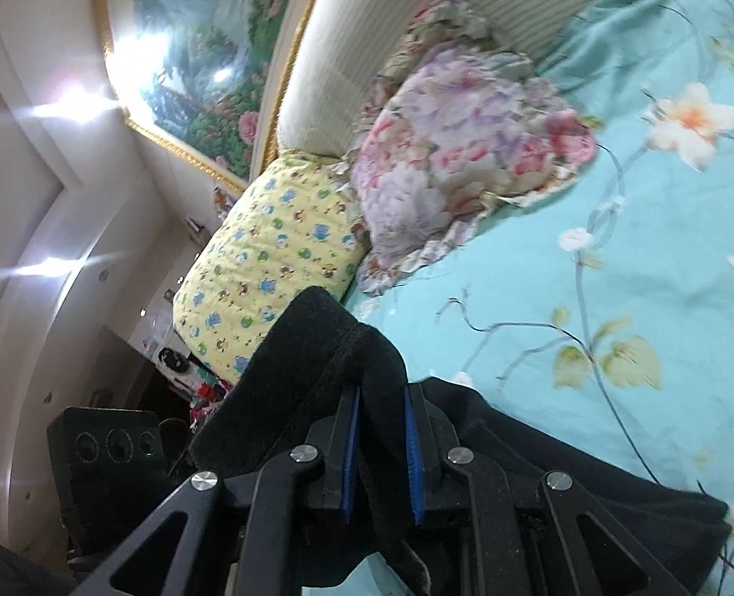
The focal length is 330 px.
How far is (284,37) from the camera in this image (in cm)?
60.5

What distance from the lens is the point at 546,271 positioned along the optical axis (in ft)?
0.789

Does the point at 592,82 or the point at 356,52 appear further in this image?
the point at 356,52

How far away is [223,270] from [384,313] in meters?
0.374

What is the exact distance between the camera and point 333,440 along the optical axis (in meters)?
0.086

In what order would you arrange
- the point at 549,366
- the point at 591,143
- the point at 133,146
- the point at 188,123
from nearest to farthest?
1. the point at 549,366
2. the point at 591,143
3. the point at 188,123
4. the point at 133,146

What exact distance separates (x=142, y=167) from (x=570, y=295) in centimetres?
243.0

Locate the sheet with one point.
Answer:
(675, 277)

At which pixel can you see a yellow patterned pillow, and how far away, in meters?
(281,255), 0.631 meters

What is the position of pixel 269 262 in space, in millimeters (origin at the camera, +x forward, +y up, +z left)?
(632, 71, 195)

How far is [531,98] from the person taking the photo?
0.287 metres

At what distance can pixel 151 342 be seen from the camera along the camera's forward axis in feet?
8.195

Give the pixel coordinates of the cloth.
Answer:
[596,467]

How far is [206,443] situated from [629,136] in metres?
0.383

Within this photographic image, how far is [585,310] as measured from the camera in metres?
0.188

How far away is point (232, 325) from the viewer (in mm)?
611

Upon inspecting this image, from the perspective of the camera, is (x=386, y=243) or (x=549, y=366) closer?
(x=549, y=366)

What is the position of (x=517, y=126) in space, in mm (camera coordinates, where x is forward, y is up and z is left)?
(292, 188, -160)

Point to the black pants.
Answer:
[323, 365]

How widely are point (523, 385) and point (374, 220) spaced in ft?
1.269

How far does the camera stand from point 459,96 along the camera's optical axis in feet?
1.052
